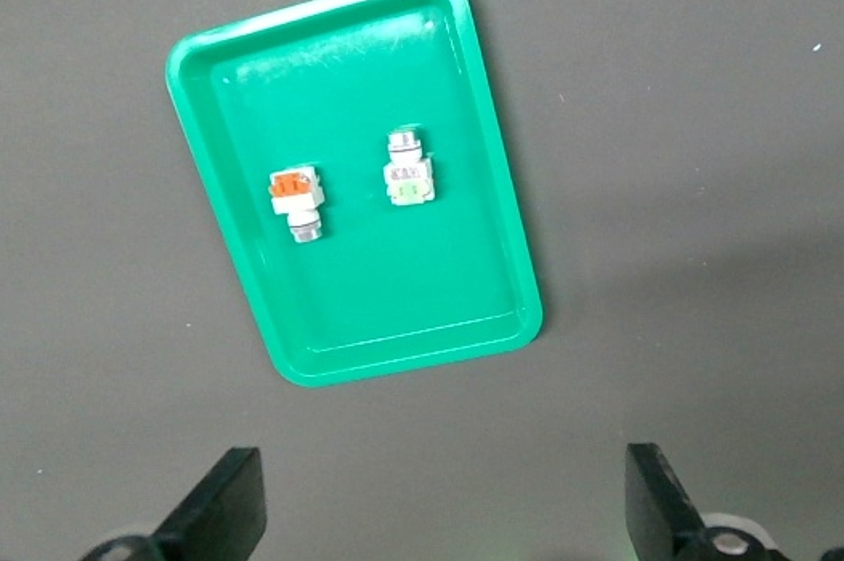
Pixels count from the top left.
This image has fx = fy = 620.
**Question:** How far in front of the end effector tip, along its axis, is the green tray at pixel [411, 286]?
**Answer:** 0.424 m.

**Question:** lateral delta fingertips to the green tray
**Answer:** Left by 0.061 m.

